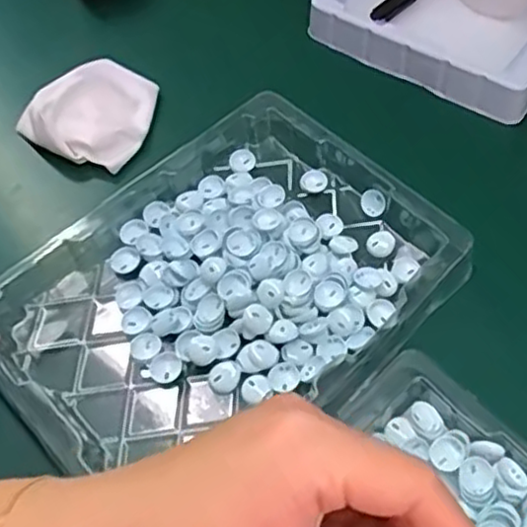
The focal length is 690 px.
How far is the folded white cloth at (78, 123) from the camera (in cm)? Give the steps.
Endpoints: (38, 91), (143, 143)
True span ≈ 7.6 cm
Apparent span = √((143 − 38)² + (143 − 91)²) = 117 px
Distance from the camera = focal length × true span / apparent span = 690 × 7.6 / 117 = 44.8 cm
